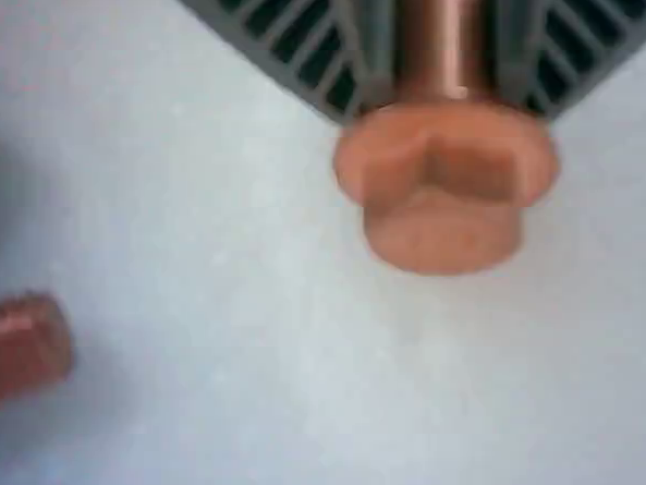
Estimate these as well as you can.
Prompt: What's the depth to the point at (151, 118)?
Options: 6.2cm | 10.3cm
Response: 10.3cm

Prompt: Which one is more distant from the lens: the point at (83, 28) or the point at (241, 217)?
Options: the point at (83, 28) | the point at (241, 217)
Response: the point at (241, 217)

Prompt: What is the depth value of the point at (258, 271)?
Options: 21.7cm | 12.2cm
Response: 12.2cm

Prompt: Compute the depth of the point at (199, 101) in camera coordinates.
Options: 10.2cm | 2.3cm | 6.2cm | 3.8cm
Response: 10.2cm

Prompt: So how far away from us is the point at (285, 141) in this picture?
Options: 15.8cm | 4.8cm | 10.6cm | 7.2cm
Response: 10.6cm

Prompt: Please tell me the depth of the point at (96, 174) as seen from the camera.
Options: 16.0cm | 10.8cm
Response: 10.8cm

